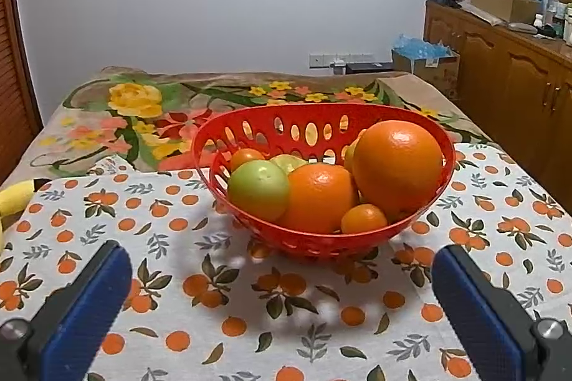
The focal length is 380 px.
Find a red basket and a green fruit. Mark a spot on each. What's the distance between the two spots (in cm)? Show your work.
Red basket: at (288, 124), depth ≈ 46.4 cm
Green fruit: at (257, 186), depth ≈ 28.6 cm
Gap across the image ≈ 6.0 cm
Depth gap = 46.4 - 28.6 = 17.8 cm
Distance = √(gap across the image² + depth gap²) = √(6.0² + 17.8²) = 18.8 cm
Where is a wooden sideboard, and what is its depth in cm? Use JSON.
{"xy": [544, 99], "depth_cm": 134.8}
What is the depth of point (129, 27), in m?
2.051
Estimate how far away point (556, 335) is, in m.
0.062
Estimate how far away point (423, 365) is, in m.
0.249
